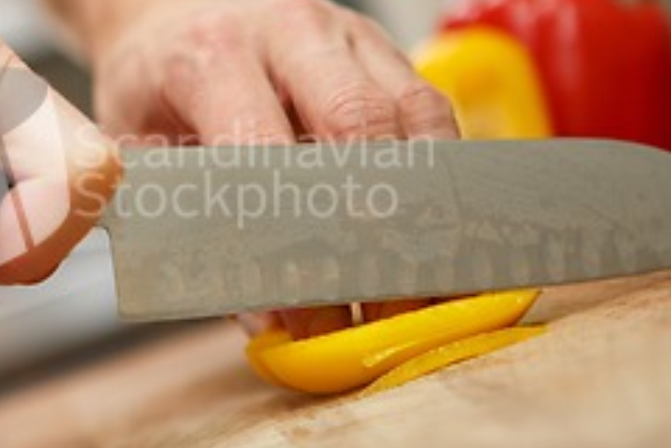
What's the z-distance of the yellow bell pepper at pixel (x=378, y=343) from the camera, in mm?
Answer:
573 mm
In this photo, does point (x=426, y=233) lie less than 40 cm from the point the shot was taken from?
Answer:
no
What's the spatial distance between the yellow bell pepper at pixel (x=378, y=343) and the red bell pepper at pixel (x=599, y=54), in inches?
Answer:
13.0 in
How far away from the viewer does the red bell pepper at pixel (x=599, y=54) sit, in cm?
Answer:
87.0 cm
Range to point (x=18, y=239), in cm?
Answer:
53.3 cm
